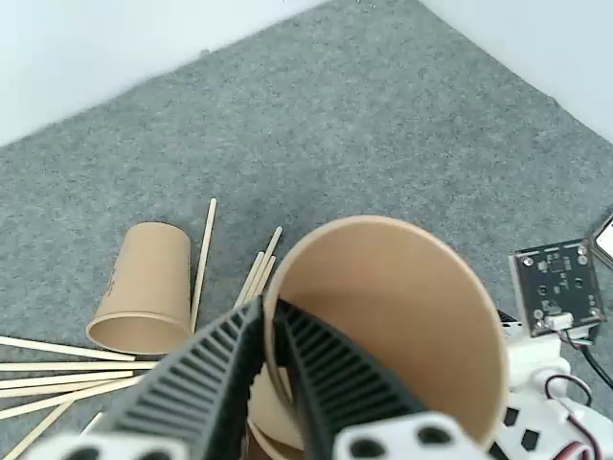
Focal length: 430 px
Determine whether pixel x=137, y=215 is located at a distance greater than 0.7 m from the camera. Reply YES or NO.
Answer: NO
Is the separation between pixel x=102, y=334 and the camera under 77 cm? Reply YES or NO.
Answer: YES
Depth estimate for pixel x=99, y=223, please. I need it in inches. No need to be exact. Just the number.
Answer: 17
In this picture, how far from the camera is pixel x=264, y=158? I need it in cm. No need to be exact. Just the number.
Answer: 49
